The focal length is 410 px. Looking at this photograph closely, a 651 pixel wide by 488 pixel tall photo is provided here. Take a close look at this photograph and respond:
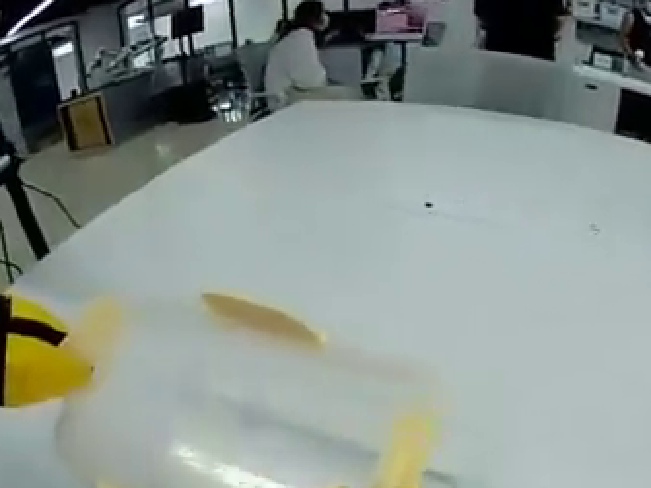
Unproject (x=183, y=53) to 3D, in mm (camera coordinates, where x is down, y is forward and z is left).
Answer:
(-2258, 4246, 1691)

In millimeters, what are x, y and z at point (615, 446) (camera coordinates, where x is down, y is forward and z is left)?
(125, 188, -183)

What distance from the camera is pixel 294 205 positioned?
0.508 m

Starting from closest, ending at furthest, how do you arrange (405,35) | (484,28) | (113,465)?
1. (113,465)
2. (484,28)
3. (405,35)

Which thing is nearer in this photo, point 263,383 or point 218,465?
point 218,465

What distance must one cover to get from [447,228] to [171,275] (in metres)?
0.296

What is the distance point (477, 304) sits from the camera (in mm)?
321

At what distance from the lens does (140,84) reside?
13.061ft

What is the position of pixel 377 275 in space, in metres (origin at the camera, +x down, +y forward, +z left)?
(0.028, 0.369, -0.048)

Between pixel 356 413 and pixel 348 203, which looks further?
pixel 348 203

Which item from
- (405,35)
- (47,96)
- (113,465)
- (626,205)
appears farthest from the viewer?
(47,96)

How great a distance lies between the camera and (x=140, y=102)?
4033mm

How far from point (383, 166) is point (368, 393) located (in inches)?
15.60

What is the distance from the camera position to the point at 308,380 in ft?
0.899

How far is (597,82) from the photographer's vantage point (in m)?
2.043

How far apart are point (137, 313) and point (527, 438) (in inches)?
13.54

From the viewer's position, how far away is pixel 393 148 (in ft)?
2.147

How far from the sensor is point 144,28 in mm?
4856

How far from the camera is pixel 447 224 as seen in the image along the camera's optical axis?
431mm

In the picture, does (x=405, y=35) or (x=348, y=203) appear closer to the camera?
(x=348, y=203)

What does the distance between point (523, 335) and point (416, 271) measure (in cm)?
11.7

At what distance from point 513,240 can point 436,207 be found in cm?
10.6

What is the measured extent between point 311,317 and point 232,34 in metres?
5.349
